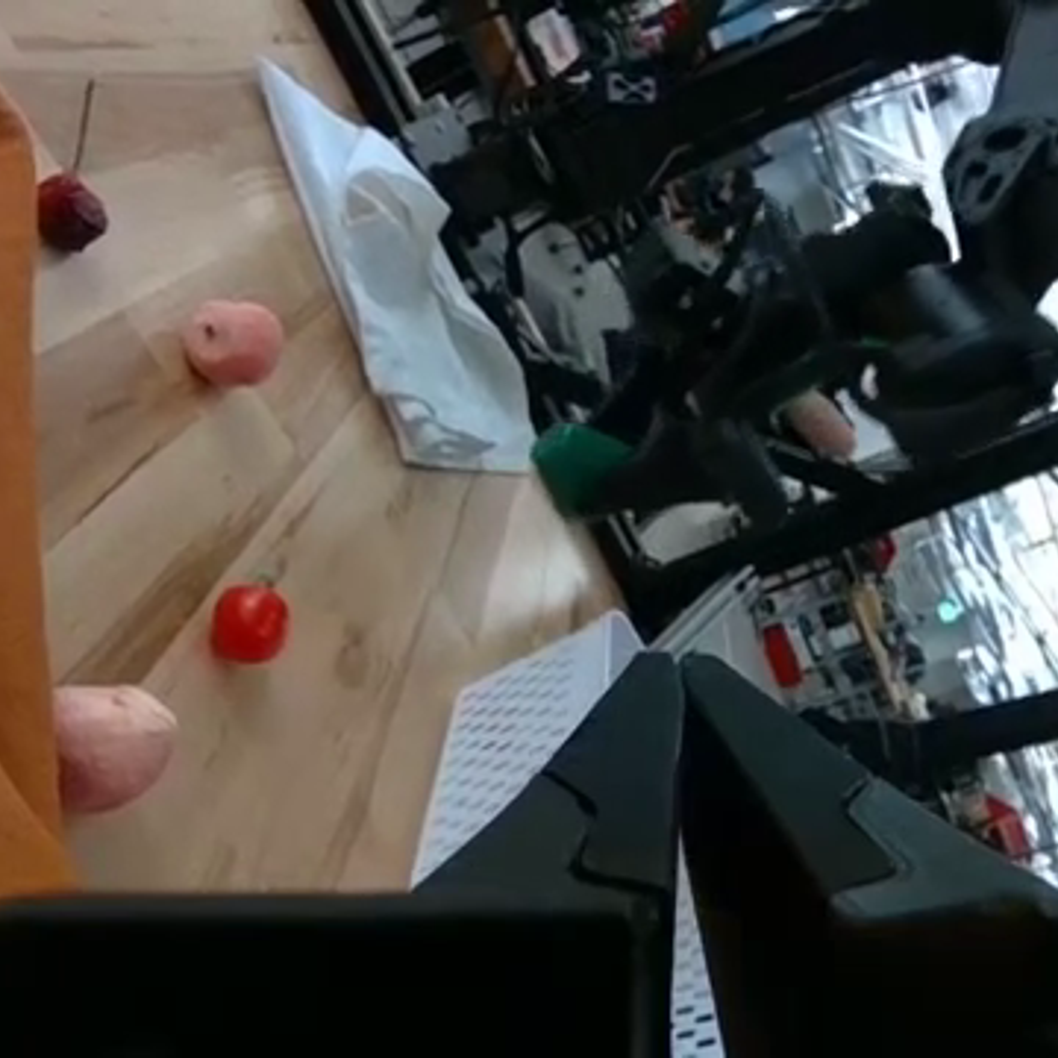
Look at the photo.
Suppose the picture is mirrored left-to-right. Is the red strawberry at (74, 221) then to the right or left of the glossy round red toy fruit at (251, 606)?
Right

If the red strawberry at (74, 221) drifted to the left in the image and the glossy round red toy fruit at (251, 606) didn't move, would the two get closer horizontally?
No

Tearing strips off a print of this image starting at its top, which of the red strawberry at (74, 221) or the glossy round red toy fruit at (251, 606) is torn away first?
The red strawberry

